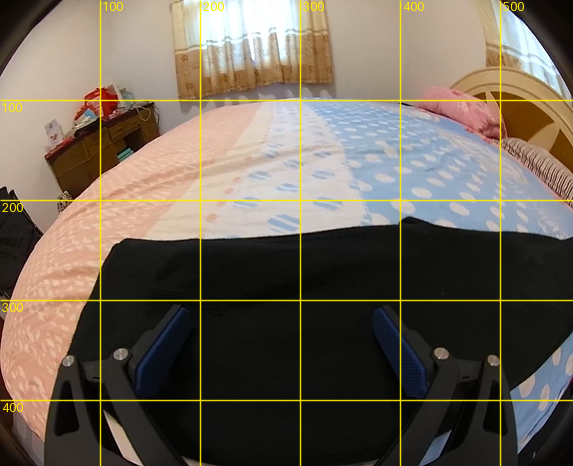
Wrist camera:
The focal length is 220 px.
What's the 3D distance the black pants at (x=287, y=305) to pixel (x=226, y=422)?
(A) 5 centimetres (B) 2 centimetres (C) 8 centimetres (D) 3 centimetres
(C) 8 centimetres
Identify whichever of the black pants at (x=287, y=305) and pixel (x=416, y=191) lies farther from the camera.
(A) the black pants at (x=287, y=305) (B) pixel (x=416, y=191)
(B) pixel (x=416, y=191)
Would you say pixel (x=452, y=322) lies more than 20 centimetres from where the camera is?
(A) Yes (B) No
(B) No
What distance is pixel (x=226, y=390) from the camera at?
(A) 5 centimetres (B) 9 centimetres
(B) 9 centimetres
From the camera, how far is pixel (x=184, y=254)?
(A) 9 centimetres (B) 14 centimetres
(B) 14 centimetres
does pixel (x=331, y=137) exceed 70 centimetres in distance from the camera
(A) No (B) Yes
(A) No
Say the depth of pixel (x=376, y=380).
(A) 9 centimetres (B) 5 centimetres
(A) 9 centimetres
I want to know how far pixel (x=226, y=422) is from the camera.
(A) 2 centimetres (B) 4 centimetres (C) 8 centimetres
(C) 8 centimetres
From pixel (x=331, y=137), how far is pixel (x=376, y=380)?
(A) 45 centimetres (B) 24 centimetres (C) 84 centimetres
(A) 45 centimetres
